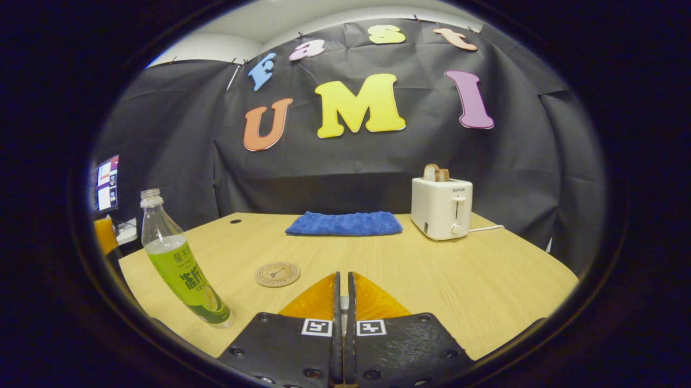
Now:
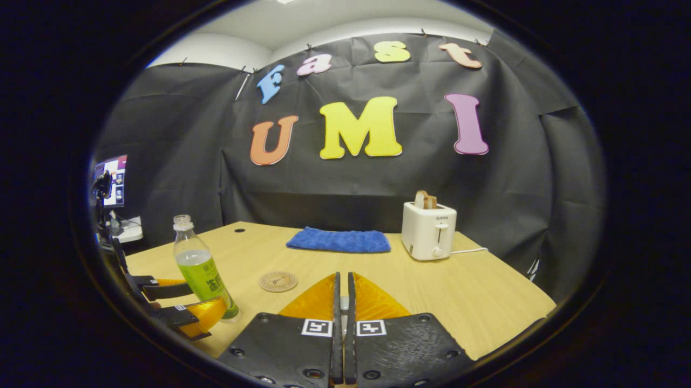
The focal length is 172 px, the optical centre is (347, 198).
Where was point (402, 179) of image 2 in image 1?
[408, 154]
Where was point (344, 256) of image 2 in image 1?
[351, 240]
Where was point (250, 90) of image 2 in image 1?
[241, 79]
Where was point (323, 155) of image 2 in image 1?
[320, 134]
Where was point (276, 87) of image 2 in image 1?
[268, 74]
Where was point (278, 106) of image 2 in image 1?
[271, 91]
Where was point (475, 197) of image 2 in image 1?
[483, 173]
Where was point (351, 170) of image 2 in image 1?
[352, 147]
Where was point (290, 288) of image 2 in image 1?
[291, 281]
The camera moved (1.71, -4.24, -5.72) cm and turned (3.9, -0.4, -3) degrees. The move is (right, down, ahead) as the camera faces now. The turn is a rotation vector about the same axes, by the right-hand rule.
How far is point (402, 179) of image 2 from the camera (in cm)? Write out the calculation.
Same point in image 1: (408, 154)
Lens distortion: too large to triangulate
Depth: about 64.7 cm
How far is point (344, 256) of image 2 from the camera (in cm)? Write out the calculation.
Same point in image 1: (351, 240)
Lens distortion: too large to triangulate
Depth: about 50.6 cm
